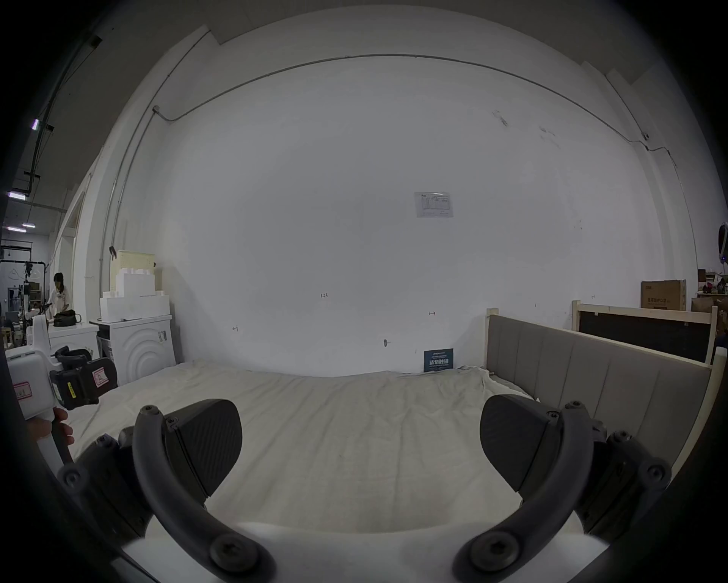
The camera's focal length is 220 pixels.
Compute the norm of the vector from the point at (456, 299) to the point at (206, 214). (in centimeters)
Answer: Roughly 186.6 cm
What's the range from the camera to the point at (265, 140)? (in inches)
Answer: Roughly 49.6 in
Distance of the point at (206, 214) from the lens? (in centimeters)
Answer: Roughly 129.4 cm
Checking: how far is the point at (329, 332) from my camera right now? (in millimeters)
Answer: Roughly 1226 mm
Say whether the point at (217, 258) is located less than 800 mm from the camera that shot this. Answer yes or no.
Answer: No
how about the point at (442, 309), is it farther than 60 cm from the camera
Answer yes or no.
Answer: Yes
